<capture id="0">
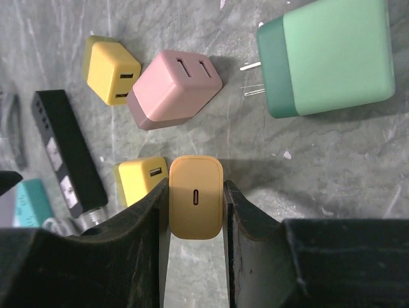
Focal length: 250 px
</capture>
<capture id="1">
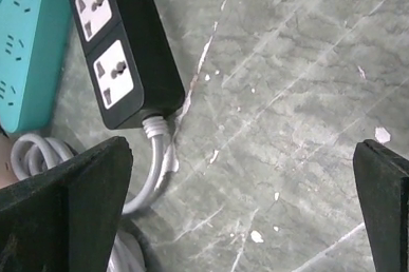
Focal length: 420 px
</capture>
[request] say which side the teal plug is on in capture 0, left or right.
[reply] Right.
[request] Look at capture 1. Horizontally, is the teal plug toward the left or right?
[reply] Left.
